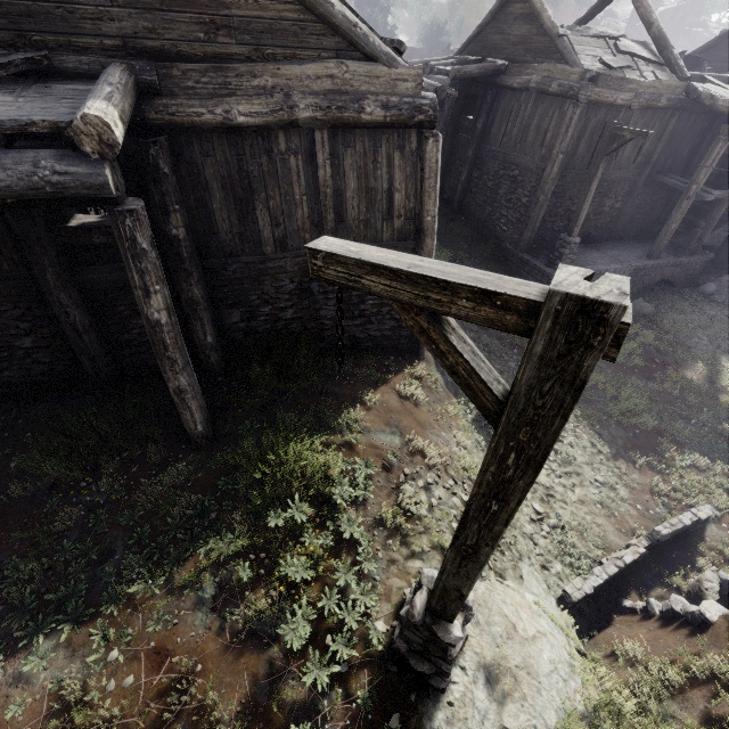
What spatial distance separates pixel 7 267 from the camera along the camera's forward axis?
611 centimetres

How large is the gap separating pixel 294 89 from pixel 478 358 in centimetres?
596

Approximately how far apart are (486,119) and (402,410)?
50.3 feet

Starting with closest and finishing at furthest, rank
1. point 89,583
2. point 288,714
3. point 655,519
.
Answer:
point 288,714
point 89,583
point 655,519

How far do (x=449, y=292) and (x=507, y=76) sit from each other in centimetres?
1847

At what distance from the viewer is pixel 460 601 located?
10.7 feet

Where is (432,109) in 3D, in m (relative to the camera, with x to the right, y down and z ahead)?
(1.18, -4.44, 6.36)

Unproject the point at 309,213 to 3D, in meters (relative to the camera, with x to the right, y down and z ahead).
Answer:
(-1.04, -2.85, 6.89)

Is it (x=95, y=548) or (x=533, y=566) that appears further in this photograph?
(x=533, y=566)

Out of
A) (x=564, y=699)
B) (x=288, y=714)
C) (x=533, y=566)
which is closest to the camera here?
(x=288, y=714)

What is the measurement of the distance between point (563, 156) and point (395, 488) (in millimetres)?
13666

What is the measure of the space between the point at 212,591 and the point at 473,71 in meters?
19.2

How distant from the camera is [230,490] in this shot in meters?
5.91

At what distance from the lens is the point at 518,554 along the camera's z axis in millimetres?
6840

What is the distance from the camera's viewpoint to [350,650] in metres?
4.19

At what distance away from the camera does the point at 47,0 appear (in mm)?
4621

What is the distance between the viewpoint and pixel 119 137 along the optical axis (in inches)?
154

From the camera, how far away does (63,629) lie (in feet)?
14.3

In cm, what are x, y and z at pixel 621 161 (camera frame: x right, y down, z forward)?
(1027, -813, 1458)

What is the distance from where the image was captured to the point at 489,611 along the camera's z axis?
4883 millimetres

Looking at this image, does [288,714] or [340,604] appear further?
[340,604]

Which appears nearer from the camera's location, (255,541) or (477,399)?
(477,399)

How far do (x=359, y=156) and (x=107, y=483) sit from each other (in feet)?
22.8
